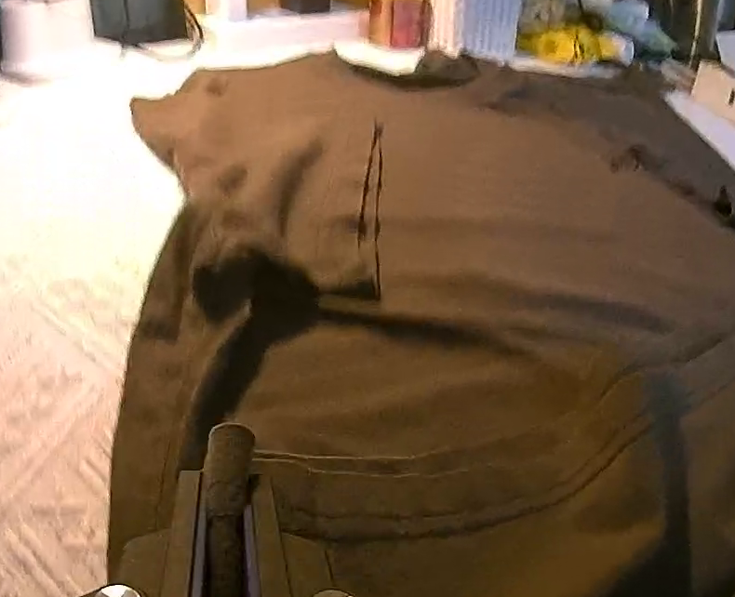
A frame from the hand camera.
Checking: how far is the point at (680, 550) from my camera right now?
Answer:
15 centimeters
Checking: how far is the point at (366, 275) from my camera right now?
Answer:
23 centimeters
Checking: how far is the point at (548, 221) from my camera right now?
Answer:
30 centimeters
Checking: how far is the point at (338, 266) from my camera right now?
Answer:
24 centimeters
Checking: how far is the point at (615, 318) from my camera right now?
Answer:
24 centimeters
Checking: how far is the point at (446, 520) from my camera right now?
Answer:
16 centimeters
